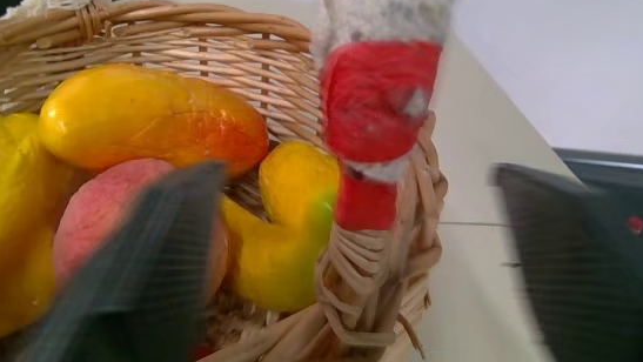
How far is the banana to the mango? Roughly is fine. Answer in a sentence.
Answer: The distance from the banana to the mango is 7 centimeters.
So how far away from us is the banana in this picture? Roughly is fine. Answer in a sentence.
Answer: Seen from the camera, the banana lies at a depth of 19 centimeters.
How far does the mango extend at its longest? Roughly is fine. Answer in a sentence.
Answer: The actual length of the mango is close to 10 centimeters.
